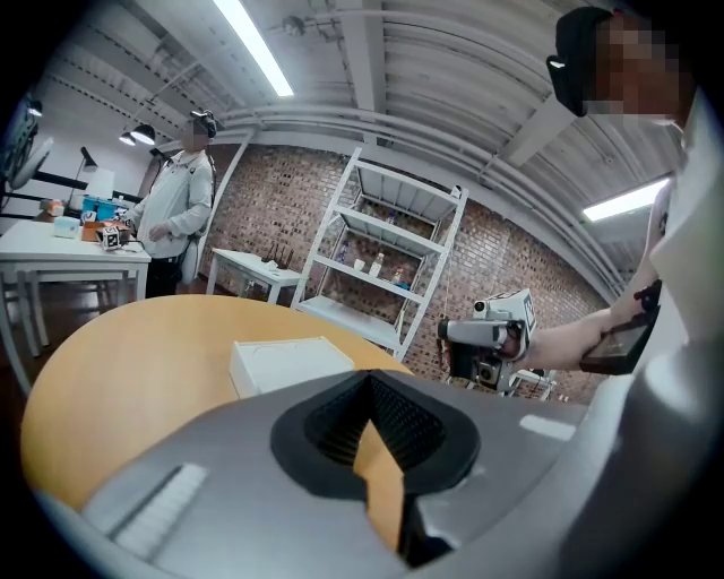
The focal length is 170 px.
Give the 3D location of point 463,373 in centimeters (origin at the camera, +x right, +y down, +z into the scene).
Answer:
(14.1, 12.2, 20.9)

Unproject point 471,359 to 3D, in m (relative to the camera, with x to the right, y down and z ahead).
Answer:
(0.147, 0.098, 0.204)

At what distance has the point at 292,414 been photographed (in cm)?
5.6

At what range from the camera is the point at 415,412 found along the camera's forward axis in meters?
0.066

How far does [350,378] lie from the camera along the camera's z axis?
9.7cm

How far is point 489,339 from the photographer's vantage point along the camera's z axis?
0.584 feet

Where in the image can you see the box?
[287, 365]

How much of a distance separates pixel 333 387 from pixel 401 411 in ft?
0.124

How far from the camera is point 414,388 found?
3.16 inches

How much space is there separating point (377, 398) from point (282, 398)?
58mm

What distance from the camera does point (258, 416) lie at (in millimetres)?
50

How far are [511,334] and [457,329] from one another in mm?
91

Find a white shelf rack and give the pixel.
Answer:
[385, 261]

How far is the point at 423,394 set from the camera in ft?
0.241

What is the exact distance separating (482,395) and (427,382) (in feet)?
0.103

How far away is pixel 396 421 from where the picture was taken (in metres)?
0.078
